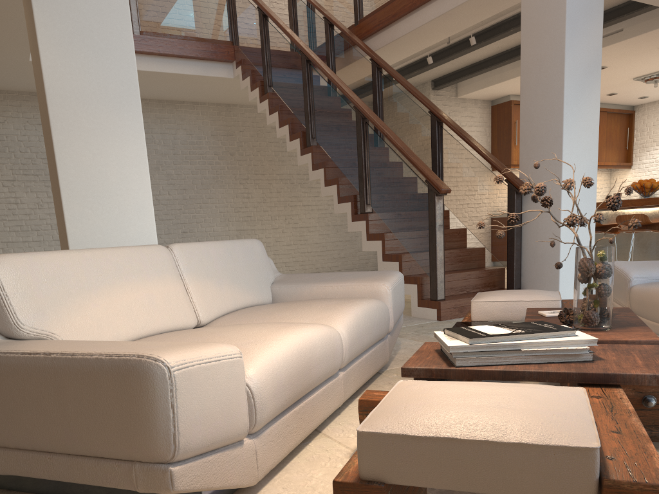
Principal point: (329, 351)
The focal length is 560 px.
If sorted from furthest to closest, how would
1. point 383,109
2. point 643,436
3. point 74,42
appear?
1. point 383,109
2. point 74,42
3. point 643,436

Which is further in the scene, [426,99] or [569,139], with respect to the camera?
[426,99]

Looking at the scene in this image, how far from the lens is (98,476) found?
1325 millimetres

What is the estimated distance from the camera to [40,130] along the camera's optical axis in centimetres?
771

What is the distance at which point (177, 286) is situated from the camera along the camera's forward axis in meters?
2.42

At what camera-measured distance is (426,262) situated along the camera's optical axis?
4720 mm

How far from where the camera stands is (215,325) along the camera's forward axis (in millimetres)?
2538

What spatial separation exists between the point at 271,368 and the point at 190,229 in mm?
7786

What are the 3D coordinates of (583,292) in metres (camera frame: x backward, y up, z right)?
(-1.84, 0.19, 0.83)

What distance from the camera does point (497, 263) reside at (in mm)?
10096

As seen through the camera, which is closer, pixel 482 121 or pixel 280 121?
pixel 280 121

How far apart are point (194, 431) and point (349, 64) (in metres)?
6.60

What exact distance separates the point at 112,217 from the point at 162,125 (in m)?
6.34

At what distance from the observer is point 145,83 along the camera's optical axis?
7.50m

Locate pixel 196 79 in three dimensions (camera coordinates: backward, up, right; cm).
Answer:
(-747, 362, -177)

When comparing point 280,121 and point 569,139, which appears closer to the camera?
point 569,139

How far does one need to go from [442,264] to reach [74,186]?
283cm

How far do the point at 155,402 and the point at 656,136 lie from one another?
1210 centimetres

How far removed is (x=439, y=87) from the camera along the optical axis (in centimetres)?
880

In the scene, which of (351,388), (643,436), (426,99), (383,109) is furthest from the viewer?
(383,109)

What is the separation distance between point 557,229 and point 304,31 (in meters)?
4.94

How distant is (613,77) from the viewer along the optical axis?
27.9 ft

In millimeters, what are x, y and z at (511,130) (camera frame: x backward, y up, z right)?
(-9302, 3671, 3014)
